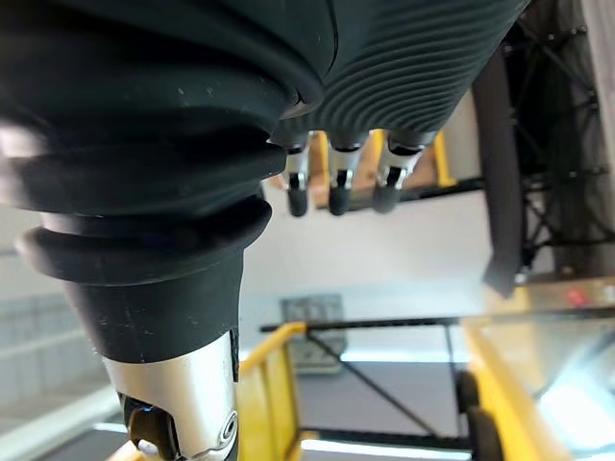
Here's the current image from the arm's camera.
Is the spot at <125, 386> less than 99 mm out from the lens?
Yes
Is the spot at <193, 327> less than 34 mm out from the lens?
No
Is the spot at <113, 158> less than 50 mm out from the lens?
Yes
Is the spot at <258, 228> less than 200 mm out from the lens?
Yes
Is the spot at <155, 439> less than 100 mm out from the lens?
Yes
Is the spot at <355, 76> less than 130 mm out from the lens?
Yes
